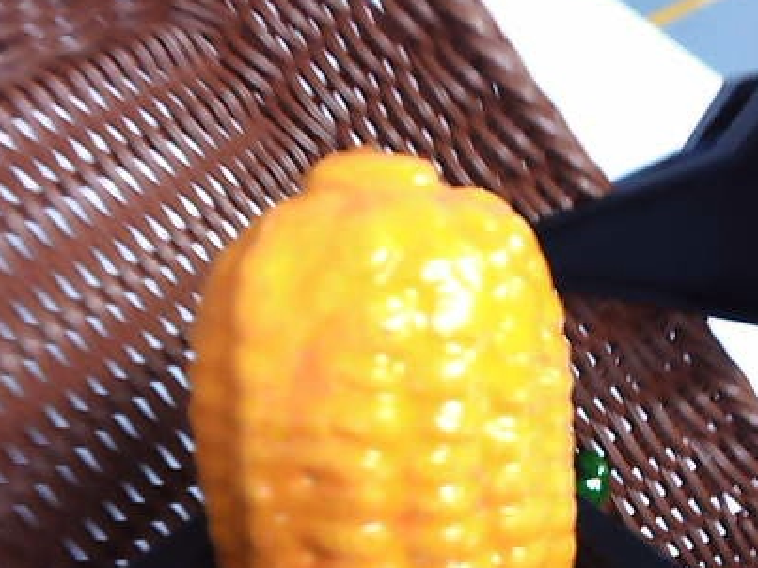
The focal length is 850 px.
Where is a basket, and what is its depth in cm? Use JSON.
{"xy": [57, 87], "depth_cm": 23.7}
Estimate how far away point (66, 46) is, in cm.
23.4
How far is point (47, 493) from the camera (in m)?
0.200
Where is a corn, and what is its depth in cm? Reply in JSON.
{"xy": [382, 412], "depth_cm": 8.8}
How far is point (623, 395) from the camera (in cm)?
25.1
